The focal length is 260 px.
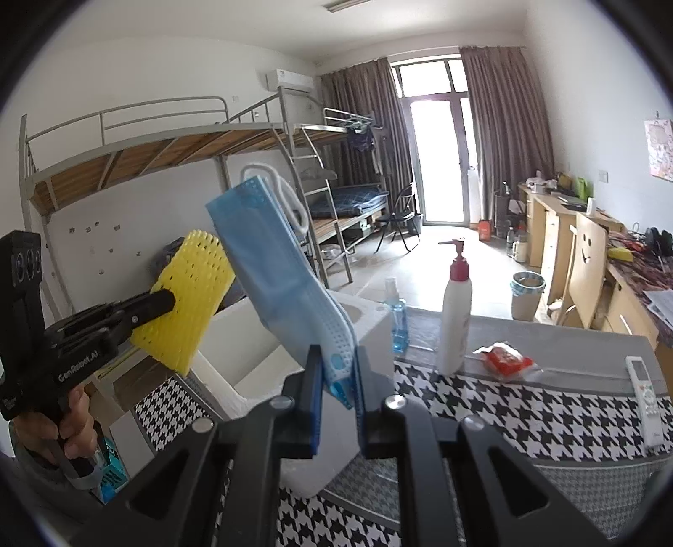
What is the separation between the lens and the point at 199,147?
61.82 inches

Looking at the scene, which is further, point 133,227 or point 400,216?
point 400,216

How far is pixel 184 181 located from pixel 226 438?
2.63 m

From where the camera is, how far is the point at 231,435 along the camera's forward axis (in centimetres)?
6.7

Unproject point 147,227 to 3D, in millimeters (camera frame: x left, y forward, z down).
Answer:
(1658, 1773, -521)

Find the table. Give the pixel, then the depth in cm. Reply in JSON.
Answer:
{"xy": [526, 404], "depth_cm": 25.2}

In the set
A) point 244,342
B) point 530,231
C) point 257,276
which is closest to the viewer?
point 257,276

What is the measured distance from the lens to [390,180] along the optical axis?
3.55 m

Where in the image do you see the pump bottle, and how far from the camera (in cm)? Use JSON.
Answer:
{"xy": [457, 320], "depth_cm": 30.1}

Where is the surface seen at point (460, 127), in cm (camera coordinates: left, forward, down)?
(-175.7, 284.5, -226.0)

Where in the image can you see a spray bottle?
(398, 320)

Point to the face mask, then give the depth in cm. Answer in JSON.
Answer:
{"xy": [278, 274], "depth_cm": 11.7}

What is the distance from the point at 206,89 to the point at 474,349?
3.18 m

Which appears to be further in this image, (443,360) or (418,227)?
(418,227)

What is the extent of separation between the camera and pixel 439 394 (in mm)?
318

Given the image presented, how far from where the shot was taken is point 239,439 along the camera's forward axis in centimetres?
6.5

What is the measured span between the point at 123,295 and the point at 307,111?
3.54 meters

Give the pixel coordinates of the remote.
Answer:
[644,396]

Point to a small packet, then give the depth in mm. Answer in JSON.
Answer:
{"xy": [505, 358], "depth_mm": 311}

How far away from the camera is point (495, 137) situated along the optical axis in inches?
98.96

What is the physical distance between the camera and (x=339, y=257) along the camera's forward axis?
2.25 m

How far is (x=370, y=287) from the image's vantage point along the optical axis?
2.28 m

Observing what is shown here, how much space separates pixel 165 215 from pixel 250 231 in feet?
7.97
